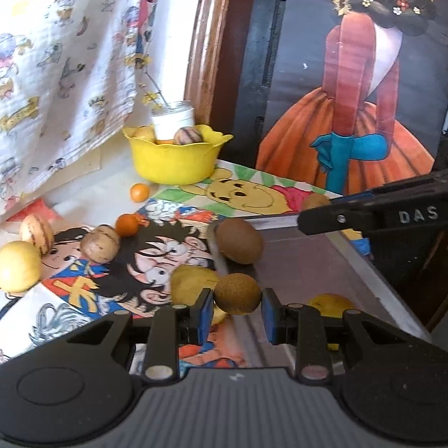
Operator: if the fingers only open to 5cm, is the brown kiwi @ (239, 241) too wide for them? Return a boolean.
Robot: true
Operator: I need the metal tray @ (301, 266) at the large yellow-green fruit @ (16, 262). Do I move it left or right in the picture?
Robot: left
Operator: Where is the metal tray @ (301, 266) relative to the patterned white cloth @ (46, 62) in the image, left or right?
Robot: right
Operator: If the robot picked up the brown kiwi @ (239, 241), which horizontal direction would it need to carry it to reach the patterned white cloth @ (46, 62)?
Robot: left
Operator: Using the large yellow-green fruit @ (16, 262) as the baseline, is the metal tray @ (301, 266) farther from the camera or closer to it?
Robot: farther
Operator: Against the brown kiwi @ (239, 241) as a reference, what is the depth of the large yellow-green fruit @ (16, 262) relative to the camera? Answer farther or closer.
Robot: closer
